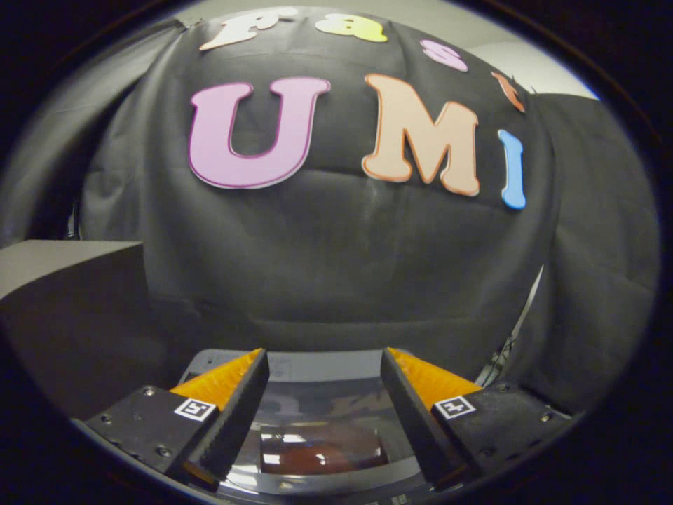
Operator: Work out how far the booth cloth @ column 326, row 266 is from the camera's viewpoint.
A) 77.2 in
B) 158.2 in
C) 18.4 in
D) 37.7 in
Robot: C) 18.4 in
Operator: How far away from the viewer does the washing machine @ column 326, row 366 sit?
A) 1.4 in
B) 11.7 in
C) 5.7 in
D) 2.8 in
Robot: B) 11.7 in
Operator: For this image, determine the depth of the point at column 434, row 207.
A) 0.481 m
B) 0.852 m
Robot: A) 0.481 m
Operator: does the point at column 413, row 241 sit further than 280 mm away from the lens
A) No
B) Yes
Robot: B) Yes
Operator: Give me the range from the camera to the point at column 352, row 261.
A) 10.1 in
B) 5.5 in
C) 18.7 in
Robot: C) 18.7 in
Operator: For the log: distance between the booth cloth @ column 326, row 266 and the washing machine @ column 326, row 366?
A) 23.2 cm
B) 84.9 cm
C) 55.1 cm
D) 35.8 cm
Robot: A) 23.2 cm
